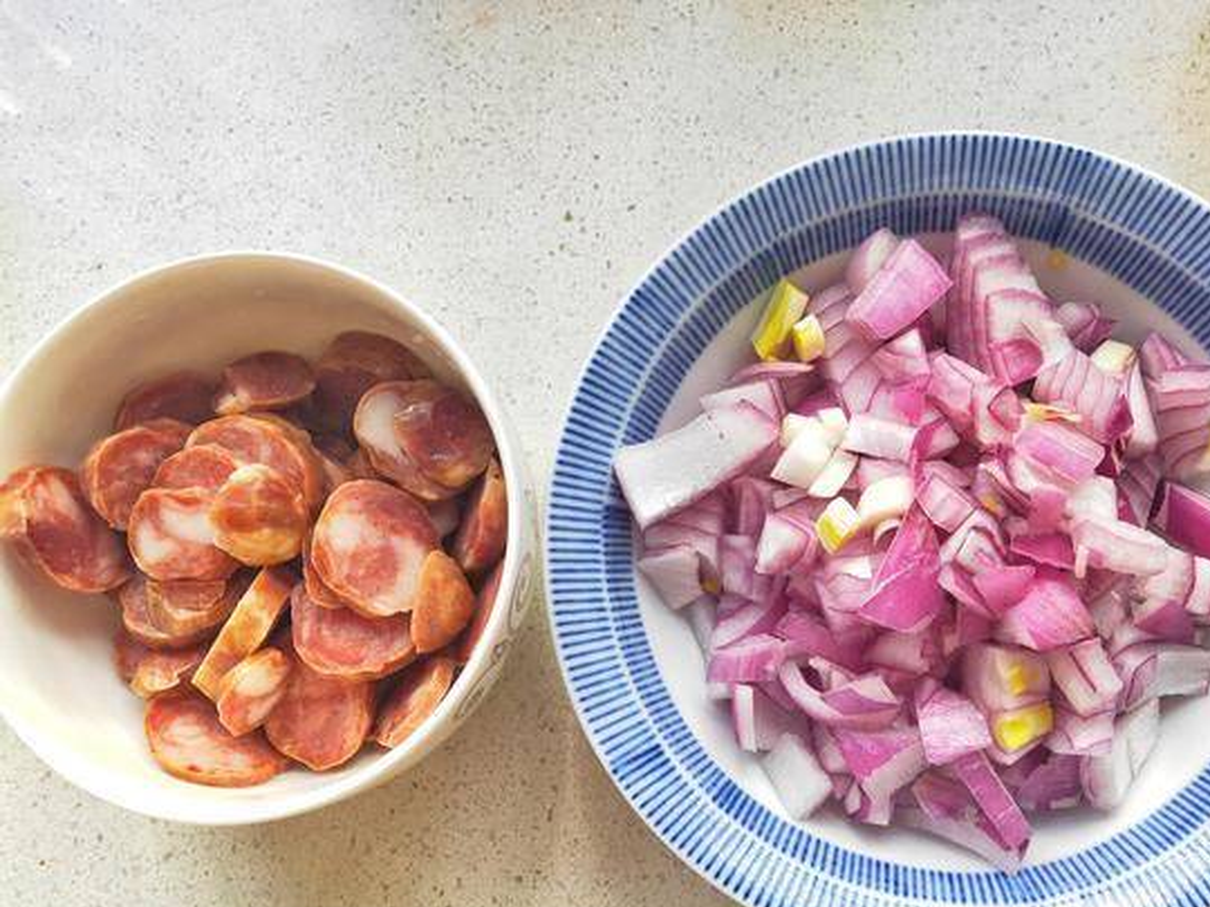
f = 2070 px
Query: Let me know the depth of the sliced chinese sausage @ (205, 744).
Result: I'd estimate 47.5 centimetres.
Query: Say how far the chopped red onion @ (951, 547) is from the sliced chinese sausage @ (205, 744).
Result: ~17.7 centimetres
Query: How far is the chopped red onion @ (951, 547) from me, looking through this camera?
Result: Roughly 47.2 centimetres.
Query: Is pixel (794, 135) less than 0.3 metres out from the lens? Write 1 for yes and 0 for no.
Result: 0
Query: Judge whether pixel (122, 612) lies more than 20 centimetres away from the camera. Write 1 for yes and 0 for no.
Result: 1
